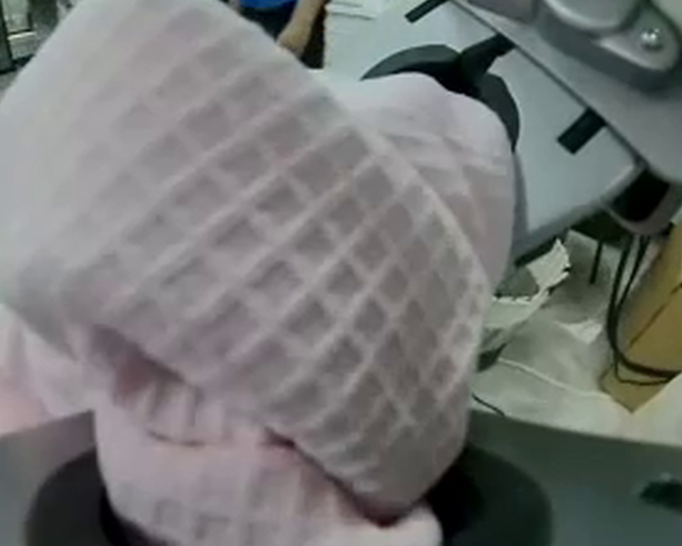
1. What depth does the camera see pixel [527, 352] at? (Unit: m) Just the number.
1.274
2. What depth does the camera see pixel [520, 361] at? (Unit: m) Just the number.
1.240
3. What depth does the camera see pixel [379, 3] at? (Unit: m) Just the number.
2.588
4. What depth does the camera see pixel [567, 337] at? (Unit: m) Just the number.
1.369
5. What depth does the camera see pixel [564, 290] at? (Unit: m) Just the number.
1.559
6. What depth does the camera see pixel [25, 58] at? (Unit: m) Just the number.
3.381
